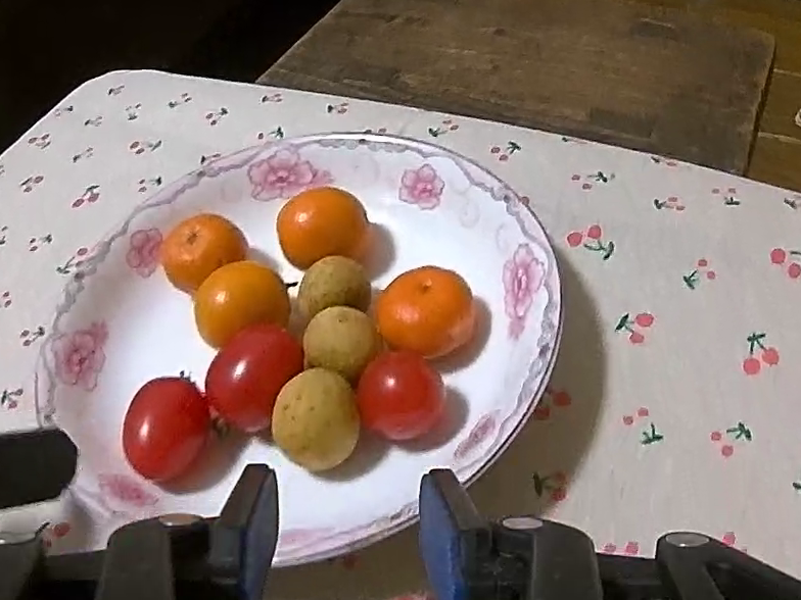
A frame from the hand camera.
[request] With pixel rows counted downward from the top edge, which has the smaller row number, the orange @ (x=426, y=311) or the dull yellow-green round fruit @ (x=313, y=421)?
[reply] The orange
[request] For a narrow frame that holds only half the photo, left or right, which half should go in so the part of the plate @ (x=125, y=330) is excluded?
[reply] Right
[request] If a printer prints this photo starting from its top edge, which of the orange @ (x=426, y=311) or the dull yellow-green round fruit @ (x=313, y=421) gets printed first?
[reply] The orange
